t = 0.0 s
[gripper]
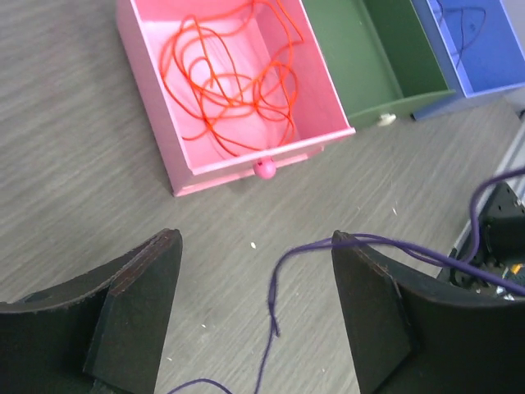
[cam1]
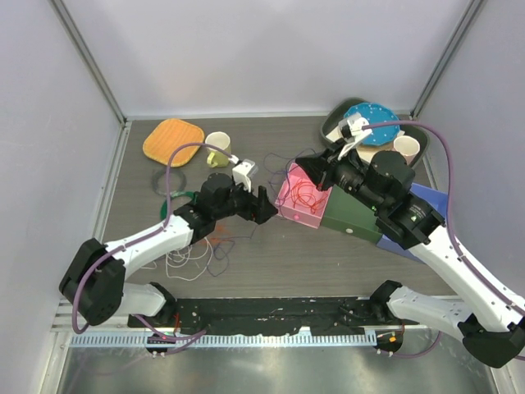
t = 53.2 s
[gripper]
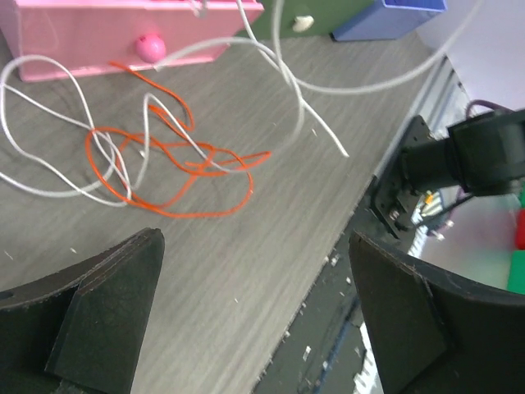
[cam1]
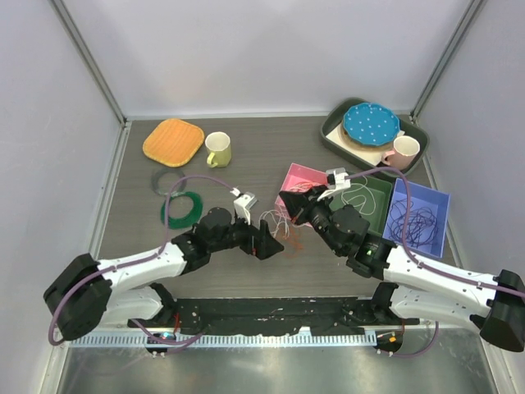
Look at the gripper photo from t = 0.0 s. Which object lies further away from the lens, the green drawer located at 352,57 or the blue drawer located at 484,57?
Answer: The blue drawer is the more distant one.
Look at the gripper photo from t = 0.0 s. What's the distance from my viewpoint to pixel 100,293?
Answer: The camera is 7.7 cm from pixel 100,293.
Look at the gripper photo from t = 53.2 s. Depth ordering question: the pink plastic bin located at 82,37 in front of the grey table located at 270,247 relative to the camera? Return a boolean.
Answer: true
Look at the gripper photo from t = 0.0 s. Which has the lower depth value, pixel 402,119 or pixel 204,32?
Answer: Pretty sure it's pixel 204,32.
